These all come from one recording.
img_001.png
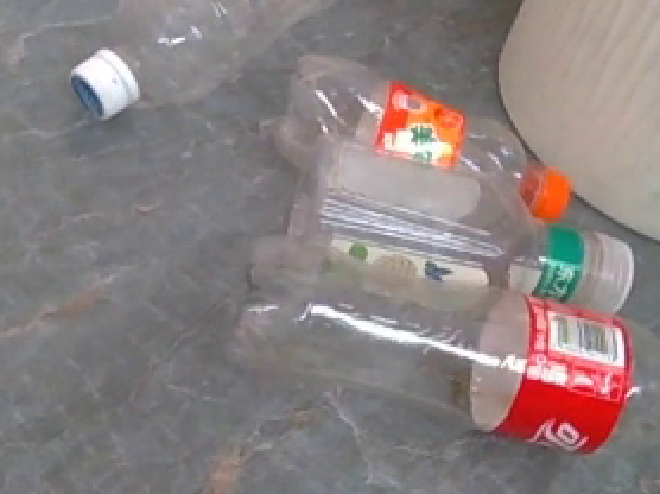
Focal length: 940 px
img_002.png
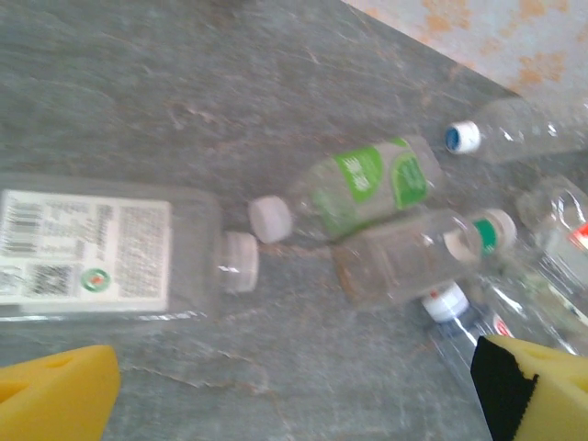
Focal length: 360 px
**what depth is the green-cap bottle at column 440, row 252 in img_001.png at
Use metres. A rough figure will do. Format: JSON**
{"result_m": 0.42}

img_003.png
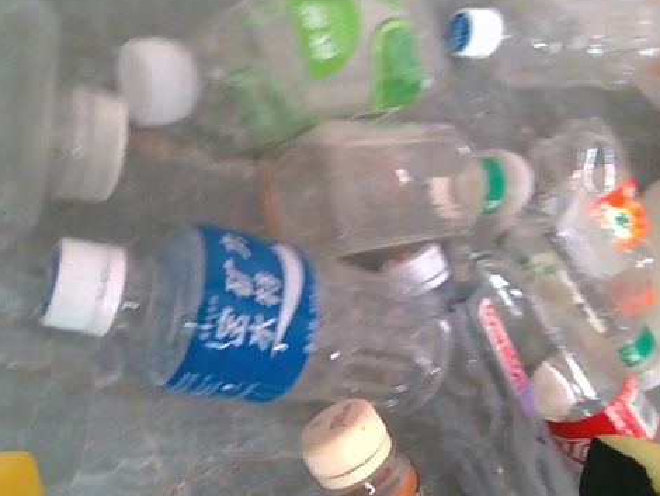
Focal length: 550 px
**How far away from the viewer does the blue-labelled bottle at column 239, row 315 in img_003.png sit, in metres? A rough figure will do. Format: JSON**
{"result_m": 0.18}

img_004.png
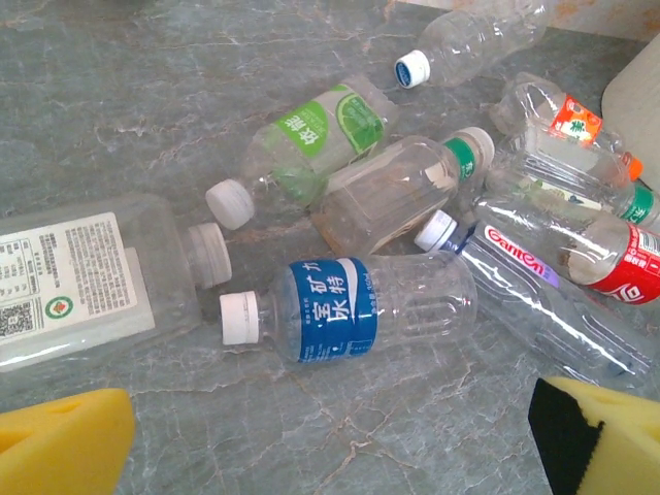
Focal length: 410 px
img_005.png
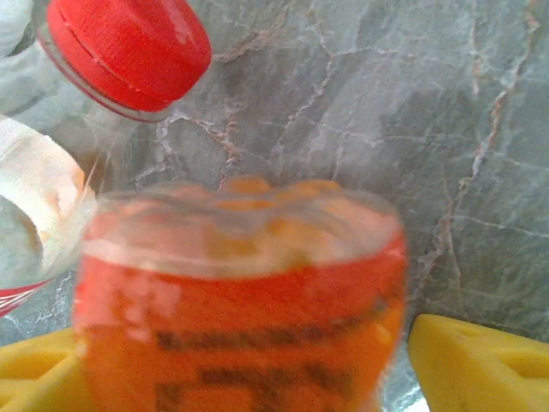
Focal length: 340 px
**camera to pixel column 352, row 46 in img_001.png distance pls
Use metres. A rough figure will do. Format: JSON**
{"result_m": 0.58}

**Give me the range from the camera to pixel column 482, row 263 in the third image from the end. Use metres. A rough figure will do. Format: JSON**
{"result_m": 0.30}

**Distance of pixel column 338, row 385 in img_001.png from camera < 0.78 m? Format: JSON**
{"result": true}

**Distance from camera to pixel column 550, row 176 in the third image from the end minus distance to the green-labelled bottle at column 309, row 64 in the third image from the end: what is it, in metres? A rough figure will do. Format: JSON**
{"result_m": 0.15}

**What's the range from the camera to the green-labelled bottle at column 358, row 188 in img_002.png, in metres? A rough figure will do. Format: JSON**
{"result_m": 0.26}

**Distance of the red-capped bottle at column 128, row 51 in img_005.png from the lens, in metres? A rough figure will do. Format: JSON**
{"result_m": 0.06}

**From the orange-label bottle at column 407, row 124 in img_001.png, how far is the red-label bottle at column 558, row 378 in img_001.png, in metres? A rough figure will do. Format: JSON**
{"result_m": 0.15}

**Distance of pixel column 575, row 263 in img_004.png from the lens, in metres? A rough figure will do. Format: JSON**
{"result_m": 0.33}

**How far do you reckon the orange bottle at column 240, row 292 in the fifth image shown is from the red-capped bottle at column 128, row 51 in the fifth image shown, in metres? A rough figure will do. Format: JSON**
{"result_m": 0.05}

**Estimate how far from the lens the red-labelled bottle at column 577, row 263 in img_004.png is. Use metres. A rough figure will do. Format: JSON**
{"result_m": 0.33}

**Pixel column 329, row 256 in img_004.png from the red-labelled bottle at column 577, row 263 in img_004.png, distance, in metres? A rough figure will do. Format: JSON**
{"result_m": 0.20}

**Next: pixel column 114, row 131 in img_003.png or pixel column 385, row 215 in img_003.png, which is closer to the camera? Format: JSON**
{"result": "pixel column 114, row 131 in img_003.png"}

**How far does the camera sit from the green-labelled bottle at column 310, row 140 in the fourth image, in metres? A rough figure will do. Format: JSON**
{"result_m": 0.28}

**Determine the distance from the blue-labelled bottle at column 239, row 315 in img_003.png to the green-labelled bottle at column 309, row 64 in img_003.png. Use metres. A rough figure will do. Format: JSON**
{"result_m": 0.11}

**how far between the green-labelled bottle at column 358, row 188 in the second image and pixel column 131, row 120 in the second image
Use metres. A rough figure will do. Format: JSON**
{"result_m": 0.18}

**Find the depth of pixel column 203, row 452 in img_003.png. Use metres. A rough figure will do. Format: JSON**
{"result_m": 0.23}

